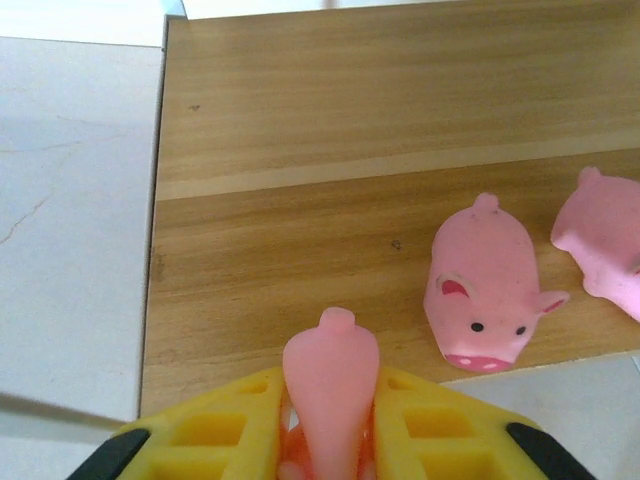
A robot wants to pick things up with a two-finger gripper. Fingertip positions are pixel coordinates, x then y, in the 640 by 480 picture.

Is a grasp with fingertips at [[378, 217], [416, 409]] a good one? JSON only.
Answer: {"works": false, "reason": "slips"}

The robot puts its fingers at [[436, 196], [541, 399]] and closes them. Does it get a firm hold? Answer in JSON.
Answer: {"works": true}

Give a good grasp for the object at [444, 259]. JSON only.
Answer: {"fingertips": [[385, 313], [543, 266]]}

